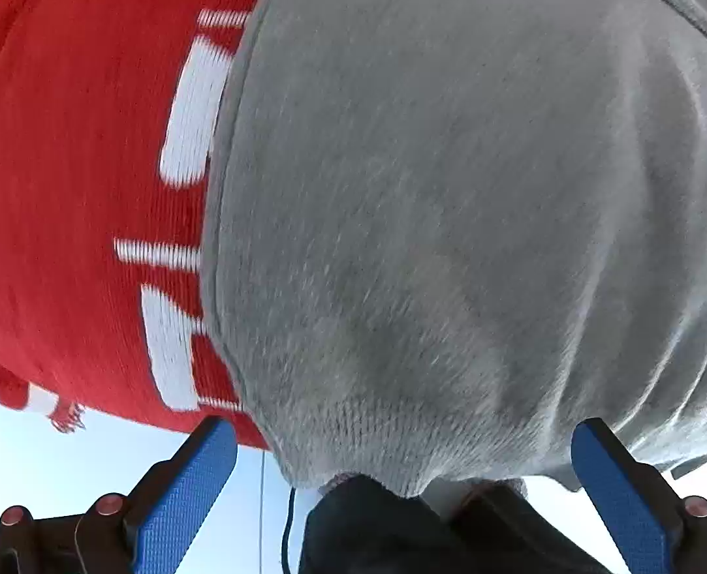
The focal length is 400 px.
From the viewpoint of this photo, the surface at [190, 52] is 12.0 cm away.
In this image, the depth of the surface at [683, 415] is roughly 15.1 cm.
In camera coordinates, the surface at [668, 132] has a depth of 13.0 cm.
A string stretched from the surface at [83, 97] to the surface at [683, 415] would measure 31.5 cm.
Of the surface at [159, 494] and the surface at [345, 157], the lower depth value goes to the surface at [159, 494].
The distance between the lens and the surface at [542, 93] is 12.1 cm.
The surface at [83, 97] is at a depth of 11.9 cm.
